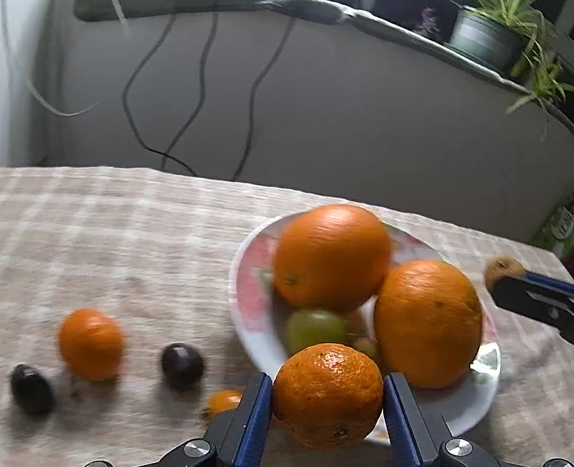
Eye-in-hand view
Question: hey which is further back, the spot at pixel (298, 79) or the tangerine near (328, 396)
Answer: The spot at pixel (298, 79)

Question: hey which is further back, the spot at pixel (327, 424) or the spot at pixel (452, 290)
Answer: The spot at pixel (452, 290)

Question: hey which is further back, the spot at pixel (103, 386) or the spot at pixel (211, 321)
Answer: The spot at pixel (211, 321)

